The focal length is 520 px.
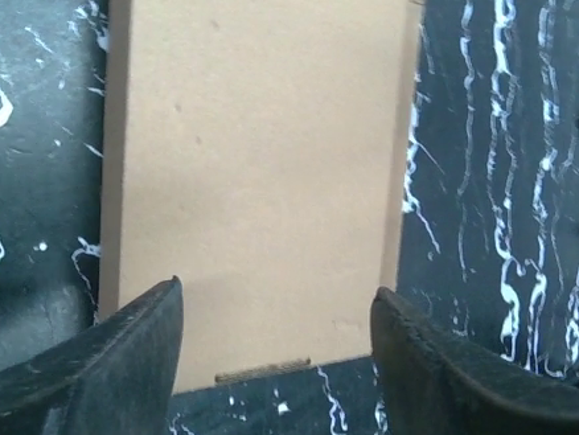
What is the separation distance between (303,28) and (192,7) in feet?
0.16

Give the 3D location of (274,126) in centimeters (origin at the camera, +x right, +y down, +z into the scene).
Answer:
(-0.6, -3.7, 20.9)

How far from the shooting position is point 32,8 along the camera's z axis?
0.597 feet

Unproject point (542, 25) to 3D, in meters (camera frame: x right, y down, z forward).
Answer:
(0.180, -0.137, 0.373)

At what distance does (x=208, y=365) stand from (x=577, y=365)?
0.41 metres

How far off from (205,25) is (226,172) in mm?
54

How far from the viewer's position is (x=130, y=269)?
0.18 metres

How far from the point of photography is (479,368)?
3.37 inches

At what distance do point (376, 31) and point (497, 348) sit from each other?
270 millimetres

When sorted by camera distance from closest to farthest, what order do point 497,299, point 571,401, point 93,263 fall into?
point 571,401
point 93,263
point 497,299

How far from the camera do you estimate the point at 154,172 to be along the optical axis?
0.600 feet

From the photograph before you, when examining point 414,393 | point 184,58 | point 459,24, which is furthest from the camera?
point 459,24

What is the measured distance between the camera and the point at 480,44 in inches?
13.14

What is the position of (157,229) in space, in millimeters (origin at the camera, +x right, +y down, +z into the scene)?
(-48, 4, 187)

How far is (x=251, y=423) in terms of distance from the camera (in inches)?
10.36

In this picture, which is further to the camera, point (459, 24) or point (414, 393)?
point (459, 24)

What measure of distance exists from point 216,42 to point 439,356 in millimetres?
143

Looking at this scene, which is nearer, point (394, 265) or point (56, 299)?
point (56, 299)

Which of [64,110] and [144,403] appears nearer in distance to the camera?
[144,403]

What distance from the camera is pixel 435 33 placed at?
1.010 feet

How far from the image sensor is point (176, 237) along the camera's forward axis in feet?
0.63

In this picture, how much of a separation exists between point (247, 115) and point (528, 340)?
333 mm

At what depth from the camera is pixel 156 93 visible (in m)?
0.18
